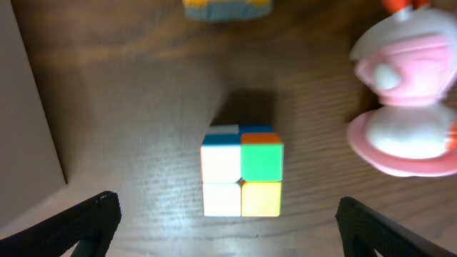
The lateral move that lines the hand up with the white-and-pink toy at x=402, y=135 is 10.8 cm to the right.
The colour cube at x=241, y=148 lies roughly 5.0 cm from the fingertips.
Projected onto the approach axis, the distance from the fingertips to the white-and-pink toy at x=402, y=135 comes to 5.5 cm.
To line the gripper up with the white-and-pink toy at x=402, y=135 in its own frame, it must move 0.8 cm up.
